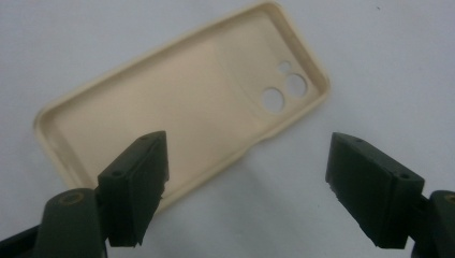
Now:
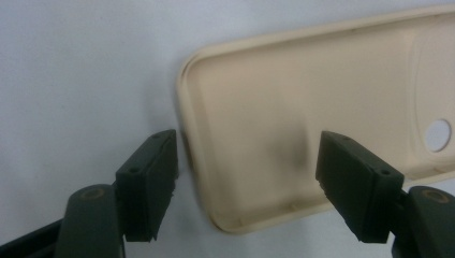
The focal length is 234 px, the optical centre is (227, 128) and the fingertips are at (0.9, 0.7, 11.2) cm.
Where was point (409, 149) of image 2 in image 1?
[254, 118]
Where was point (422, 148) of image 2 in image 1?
[264, 114]
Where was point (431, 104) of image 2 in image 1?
[255, 81]
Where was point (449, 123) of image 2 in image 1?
[276, 88]
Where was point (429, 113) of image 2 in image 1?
[256, 87]
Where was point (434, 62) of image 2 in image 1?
[239, 54]
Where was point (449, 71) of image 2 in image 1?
[255, 55]
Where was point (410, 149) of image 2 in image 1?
[254, 118]
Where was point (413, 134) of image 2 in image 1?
[252, 106]
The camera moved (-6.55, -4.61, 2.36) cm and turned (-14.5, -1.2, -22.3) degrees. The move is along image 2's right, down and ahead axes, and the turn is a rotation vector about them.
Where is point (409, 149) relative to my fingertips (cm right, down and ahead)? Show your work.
Match in image 1: (254, 118)
Lens distortion: small
With the camera's turn undone = (254, 118) rotated by (14.5, 1.2, 22.3) degrees = (274, 71)
Parallax in x = 274 - 409 = -135 px
Pixels from centre = 274 - 227 = 47 px
Depth = (focal length * move right - pixels from centre * move ahead) / parallax = (234 * (-6.55) - 47 * 2.36) / (-135) = (-1532.7 - 110.92) / (-135) = -1643.62 / (-135) = 12.2 cm
Right of the camera = (x - centre x) * depth / focal length = (409 - 227) * 12.2 / 234 = 9.5 cm
Down from the camera = (y - centre y) * depth / focal length = (149 - 128) * 12.2 / 234 = 1.1 cm
Offset = (right, down, depth) - fingertips = (9.5, 1.1, 12.2) - (0.9, 0.7, 11.2) = (8.6, 0.4, 1.0) cm
Between the fingers? no
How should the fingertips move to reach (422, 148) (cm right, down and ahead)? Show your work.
Match in image 1: (264, 114)
Lens distortion: small
With the camera's turn undone = (264, 114) rotated by (14.5, 1.2, 22.3) degrees = (285, 71)
Parallax in x = 285 - 422 = -137 px
Pixels from centre = 285 - 227 = 58 px
Depth = (focal length * move right - pixels from centre * move ahead) / parallax = (234 * (-6.55) - 58 * 2.36) / (-137) = (-1532.7 - 136.88) / (-137) = -1669.58 / (-137) = 12.2 cm
Right of the camera = (x - centre x) * depth / focal length = (422 - 227) * 12.2 / 234 = 10.2 cm
Down from the camera = (y - centre y) * depth / focal length = (148 - 128) * 12.2 / 234 = 1.0 cm
Offset = (right, down, depth) - fingertips = (10.2, 1.0, 12.2) - (0.9, 0.7, 11.2) = (9.3, 0.3, 1.0) cm
Between the fingers? no
